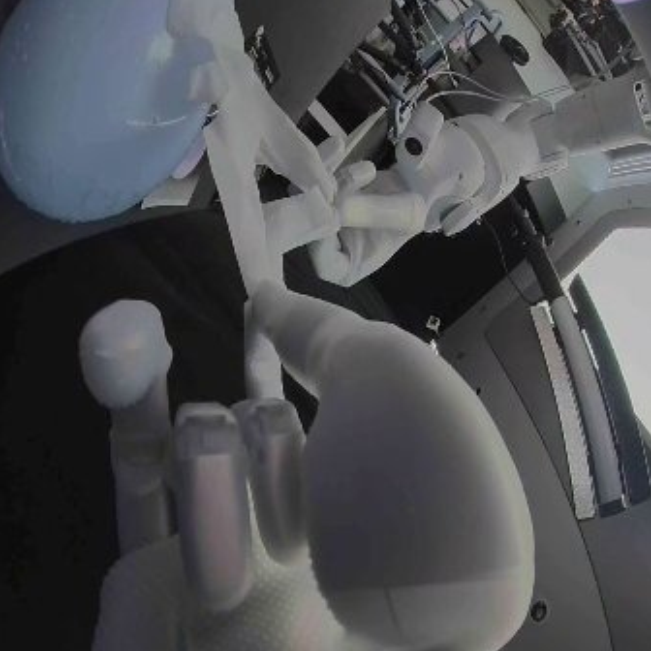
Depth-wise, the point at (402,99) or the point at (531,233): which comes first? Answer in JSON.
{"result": "point at (531,233)"}

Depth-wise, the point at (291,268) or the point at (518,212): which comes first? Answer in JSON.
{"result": "point at (518,212)"}

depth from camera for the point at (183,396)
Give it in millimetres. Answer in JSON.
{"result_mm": 593}

